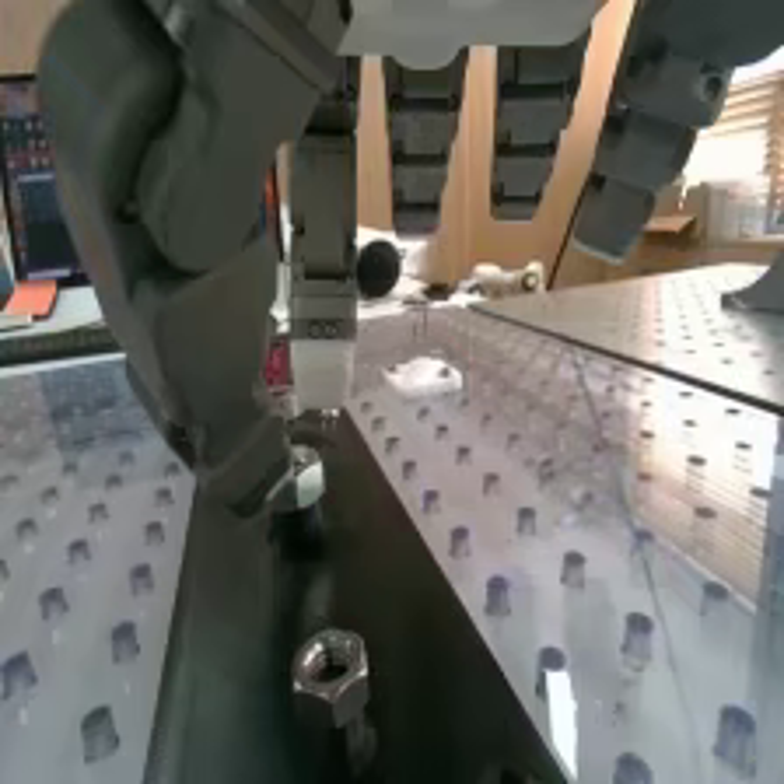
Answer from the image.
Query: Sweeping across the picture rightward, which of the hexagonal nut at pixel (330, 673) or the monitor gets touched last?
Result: the hexagonal nut
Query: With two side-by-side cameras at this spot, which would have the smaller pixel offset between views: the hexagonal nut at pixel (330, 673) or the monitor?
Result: the monitor
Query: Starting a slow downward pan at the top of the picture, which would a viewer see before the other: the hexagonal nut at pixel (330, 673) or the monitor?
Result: the monitor
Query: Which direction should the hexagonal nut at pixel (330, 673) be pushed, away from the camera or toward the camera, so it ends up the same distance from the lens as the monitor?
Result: away from the camera
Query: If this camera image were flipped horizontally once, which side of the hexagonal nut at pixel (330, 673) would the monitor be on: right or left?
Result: right
